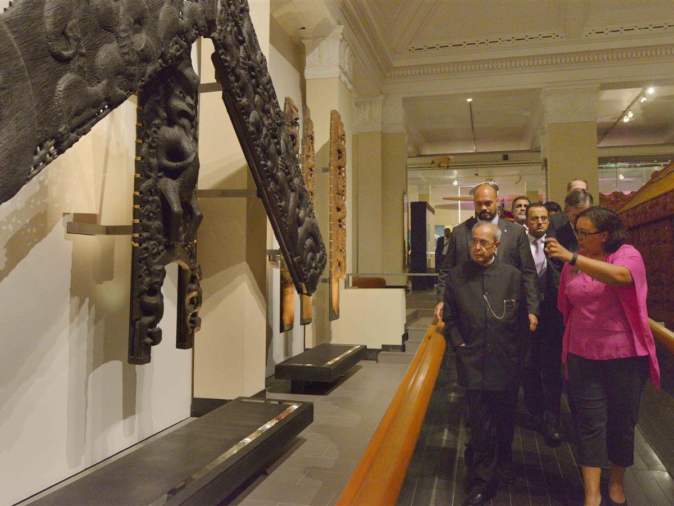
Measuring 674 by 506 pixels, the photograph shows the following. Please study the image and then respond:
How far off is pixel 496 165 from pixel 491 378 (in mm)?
14505

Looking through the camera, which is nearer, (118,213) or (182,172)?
(182,172)

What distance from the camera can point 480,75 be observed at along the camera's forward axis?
32.0 ft

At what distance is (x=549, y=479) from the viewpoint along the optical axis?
91.2 inches

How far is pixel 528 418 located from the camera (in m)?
2.70

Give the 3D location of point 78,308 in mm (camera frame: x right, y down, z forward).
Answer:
(-1340, 289, 2586)

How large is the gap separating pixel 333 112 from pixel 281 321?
270 centimetres

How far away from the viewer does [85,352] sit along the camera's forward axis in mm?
2609

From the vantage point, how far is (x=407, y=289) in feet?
35.2

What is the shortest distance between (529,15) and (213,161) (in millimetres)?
7744

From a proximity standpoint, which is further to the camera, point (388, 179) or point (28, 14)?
point (388, 179)

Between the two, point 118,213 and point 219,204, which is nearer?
point 118,213

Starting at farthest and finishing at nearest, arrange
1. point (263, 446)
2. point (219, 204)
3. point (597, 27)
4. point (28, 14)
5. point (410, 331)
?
1. point (597, 27)
2. point (410, 331)
3. point (219, 204)
4. point (263, 446)
5. point (28, 14)

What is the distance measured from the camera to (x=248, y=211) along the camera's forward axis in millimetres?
3770

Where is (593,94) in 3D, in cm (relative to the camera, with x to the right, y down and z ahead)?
(472, -291, 918)

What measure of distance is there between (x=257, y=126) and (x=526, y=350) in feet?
6.21

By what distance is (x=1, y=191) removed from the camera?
4.57 feet

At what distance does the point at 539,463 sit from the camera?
2.40 m

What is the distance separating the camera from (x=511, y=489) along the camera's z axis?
2.26 m

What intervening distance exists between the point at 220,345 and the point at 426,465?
102 inches

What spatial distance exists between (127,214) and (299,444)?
5.95 ft

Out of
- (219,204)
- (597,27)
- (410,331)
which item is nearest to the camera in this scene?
(219,204)

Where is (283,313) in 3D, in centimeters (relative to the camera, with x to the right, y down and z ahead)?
(-52, 59, 486)
